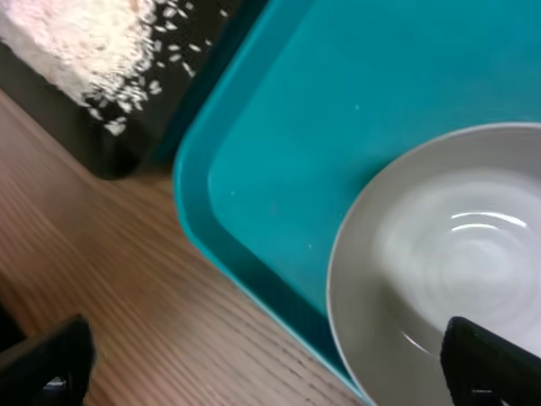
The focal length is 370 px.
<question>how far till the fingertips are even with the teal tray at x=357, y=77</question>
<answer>Approximately 12.2 centimetres.</answer>
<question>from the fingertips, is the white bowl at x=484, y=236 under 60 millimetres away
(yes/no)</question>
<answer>no</answer>
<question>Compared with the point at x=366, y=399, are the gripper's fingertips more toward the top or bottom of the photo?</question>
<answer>The gripper's fingertips are nearer the top of the photo than the point at x=366, y=399.</answer>
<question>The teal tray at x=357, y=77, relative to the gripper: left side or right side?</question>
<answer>Easy: right.</answer>
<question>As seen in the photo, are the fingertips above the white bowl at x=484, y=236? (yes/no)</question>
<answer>No.</answer>
